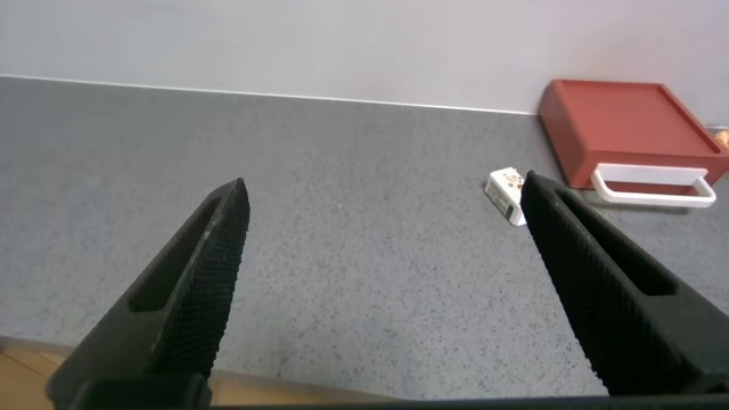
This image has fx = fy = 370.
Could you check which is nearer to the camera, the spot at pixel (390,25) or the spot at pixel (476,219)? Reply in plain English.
The spot at pixel (476,219), it seems.

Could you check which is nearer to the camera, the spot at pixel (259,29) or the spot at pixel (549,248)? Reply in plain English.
The spot at pixel (549,248), it seems.

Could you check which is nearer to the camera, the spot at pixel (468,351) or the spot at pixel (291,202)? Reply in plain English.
The spot at pixel (468,351), it seems.

